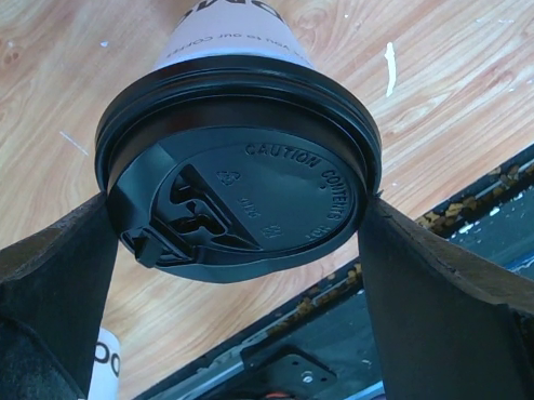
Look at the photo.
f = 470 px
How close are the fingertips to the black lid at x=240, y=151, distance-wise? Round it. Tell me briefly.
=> Looks like 0.04 m.
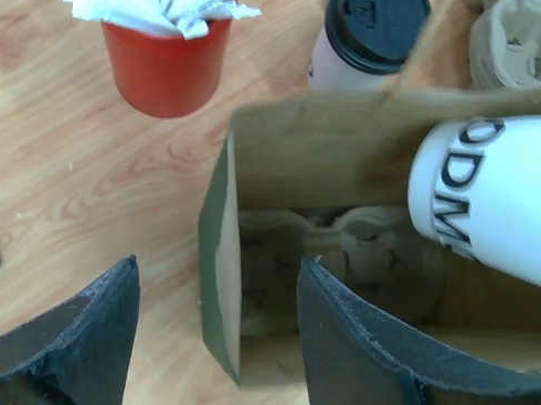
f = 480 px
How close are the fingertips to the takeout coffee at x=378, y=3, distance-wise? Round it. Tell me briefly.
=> Looks like 0.32 m.
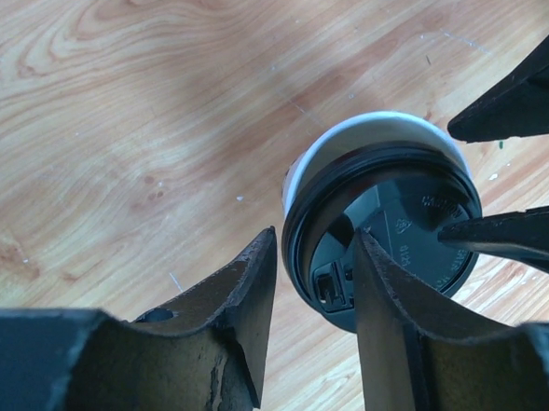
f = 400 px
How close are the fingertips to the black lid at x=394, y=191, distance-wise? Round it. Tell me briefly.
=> Looks like 0.04 m.
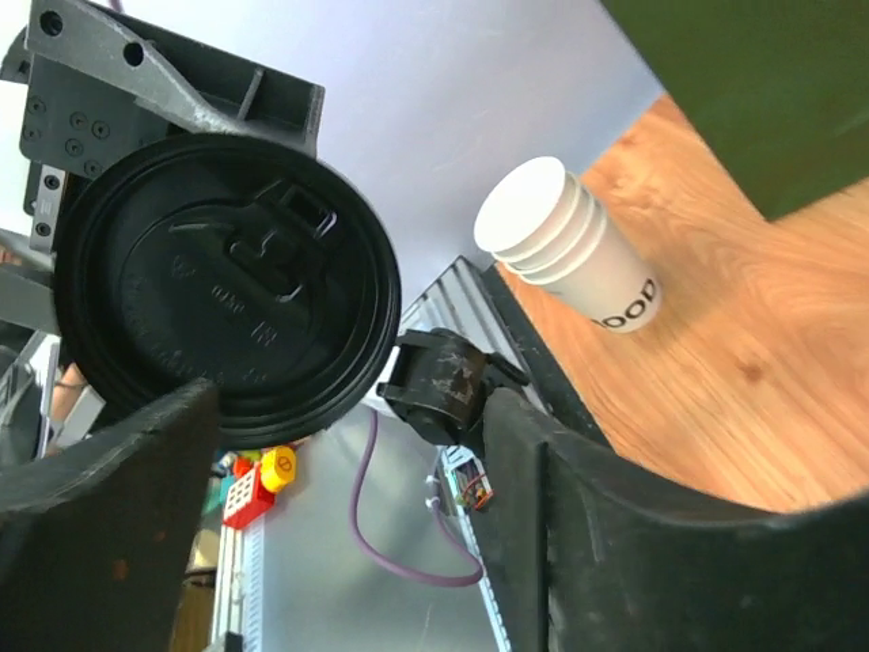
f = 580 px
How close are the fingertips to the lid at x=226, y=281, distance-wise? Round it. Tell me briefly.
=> Looks like 0.05 m.
